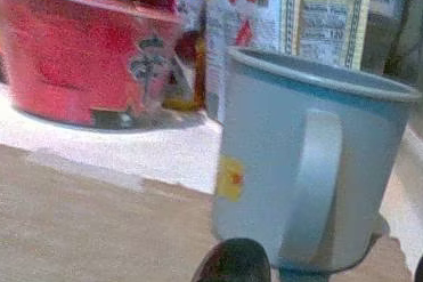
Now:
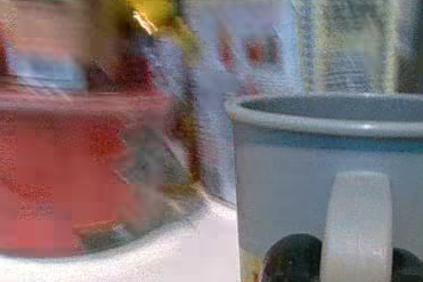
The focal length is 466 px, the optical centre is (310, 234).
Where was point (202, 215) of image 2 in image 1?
[196, 125]
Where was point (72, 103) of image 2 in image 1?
[97, 2]
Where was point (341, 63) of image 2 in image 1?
[320, 13]
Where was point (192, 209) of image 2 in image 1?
[189, 120]
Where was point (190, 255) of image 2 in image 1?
[175, 144]
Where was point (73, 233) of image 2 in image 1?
[89, 110]
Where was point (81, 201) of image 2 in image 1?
[97, 84]
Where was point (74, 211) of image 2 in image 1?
[90, 91]
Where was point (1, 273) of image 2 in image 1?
[30, 126]
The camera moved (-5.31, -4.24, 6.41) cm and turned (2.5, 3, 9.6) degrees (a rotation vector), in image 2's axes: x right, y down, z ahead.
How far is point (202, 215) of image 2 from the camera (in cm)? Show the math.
Same point in image 1: (196, 125)
Lens distortion: small
Corrected for the turn = (196, 125) rotated by (-2.5, -3, -9.6) degrees = (156, 167)
Shift in y = 167 - 215 = -48 px
Pixels from centre = 167 - 234 = -67 px
Depth = (focal length * move down - pixels from centre * move ahead) / shift = (466 * (-4.24) - (-67) * 6.41) / (-48) = (-1975.84 - (-429.47)) / (-48) = -1546.37 / (-48) = 32.2 cm
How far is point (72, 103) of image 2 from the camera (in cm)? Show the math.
Same point in image 1: (97, 2)
Lens distortion: small
Corrected for the turn = (97, 2) rotated by (-2.5, -3, -9.6) degrees = (36, 62)
Shift in y = 62 - 103 = -41 px
Pixels from centre = 62 - 234 = -172 px
Depth = (focal length * move down - pixels from centre * move ahead) / shift = (466 * (-4.24) - (-172) * 6.41) / (-41) = (-1975.84 - (-1102.52)) / (-41) = -873.32 / (-41) = 21.3 cm
